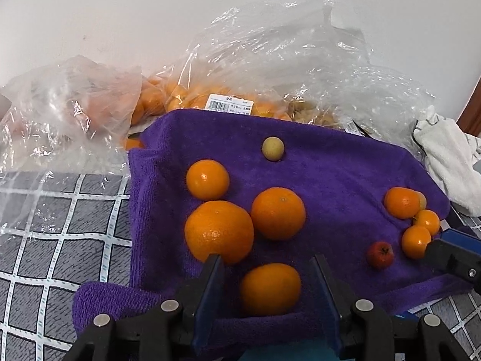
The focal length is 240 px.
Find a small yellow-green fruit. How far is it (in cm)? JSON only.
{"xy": [273, 148], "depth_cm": 23.9}
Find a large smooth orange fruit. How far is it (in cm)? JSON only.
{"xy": [220, 227], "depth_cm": 13.1}
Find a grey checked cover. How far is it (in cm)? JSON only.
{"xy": [92, 242], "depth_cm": 12.9}
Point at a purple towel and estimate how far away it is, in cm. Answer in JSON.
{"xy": [342, 175], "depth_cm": 26.6}
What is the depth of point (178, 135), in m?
0.201
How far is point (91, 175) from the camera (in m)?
0.165
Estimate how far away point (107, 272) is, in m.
0.122
